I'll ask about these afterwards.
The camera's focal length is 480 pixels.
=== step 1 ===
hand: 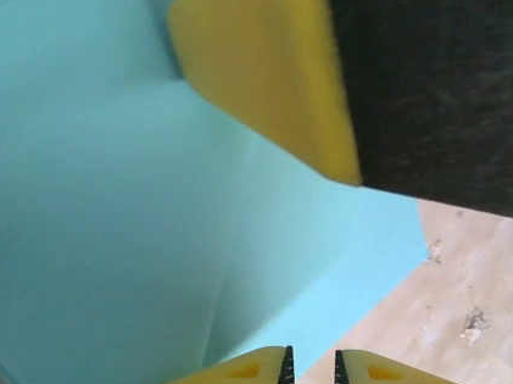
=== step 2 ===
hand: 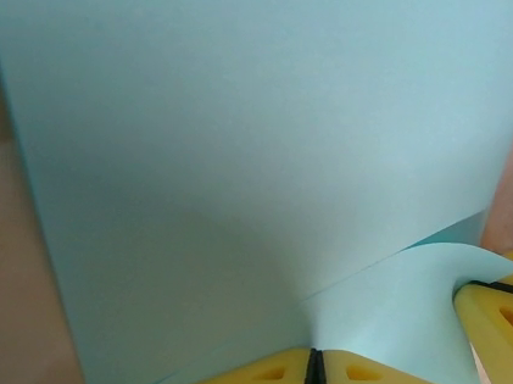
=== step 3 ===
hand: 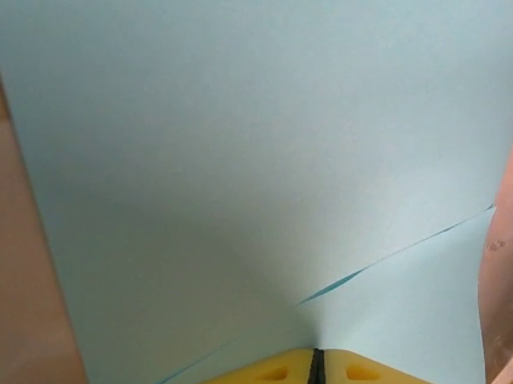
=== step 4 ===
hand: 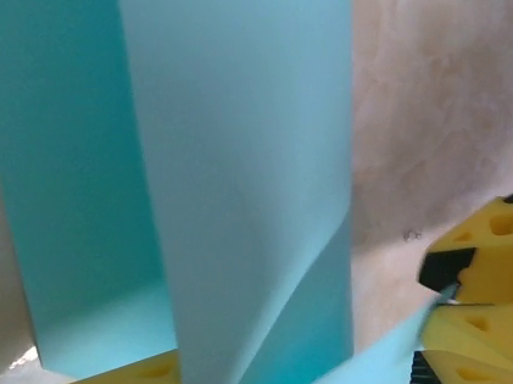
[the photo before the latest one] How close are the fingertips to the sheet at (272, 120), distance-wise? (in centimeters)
5.3 centimeters
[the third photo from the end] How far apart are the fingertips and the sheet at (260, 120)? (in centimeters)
5.4 centimeters
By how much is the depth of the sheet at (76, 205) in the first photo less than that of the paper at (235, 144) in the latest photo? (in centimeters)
3.8 centimeters
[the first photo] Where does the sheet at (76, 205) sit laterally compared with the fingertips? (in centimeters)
4.0 centimeters left
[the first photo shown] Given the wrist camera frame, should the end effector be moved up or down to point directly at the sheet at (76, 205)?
up
